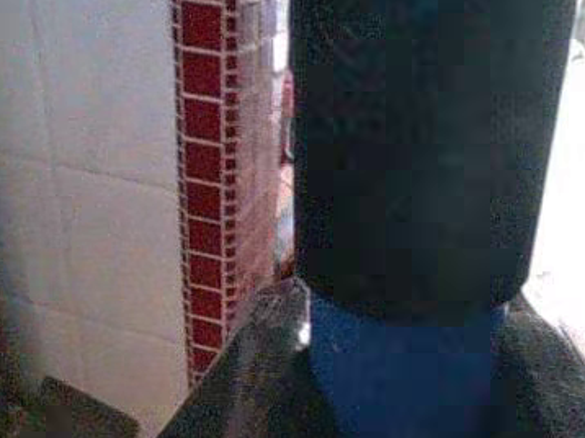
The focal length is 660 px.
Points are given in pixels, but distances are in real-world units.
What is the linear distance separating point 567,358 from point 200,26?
0.64 metres

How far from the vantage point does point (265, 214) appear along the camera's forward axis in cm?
86.3

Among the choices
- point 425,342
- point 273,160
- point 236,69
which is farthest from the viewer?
point 273,160

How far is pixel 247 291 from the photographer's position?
2.783 ft

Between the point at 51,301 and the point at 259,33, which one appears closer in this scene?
the point at 259,33

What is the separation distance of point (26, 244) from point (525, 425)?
35.83 inches

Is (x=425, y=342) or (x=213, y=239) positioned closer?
(x=425, y=342)

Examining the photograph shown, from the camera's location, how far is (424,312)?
0.06 metres

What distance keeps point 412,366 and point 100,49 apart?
2.378 ft

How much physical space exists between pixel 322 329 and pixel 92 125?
753 millimetres

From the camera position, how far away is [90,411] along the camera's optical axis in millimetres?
968

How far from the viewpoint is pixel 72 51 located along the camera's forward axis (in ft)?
2.44

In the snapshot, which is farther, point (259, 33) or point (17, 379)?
point (17, 379)

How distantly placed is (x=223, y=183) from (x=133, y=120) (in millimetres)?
121

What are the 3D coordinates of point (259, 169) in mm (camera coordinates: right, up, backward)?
(-39, 58, -805)

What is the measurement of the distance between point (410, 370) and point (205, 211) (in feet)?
2.32

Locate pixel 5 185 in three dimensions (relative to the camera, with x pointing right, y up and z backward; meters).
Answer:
(-0.359, 0.041, -0.867)

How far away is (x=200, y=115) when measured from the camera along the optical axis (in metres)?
0.71

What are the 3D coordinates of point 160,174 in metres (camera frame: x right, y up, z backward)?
(-0.147, 0.049, -0.765)

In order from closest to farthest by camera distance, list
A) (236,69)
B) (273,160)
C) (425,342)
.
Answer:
1. (425,342)
2. (236,69)
3. (273,160)

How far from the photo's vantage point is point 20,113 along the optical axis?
2.655 feet

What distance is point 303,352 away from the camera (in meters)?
0.07

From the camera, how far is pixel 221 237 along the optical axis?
767 millimetres
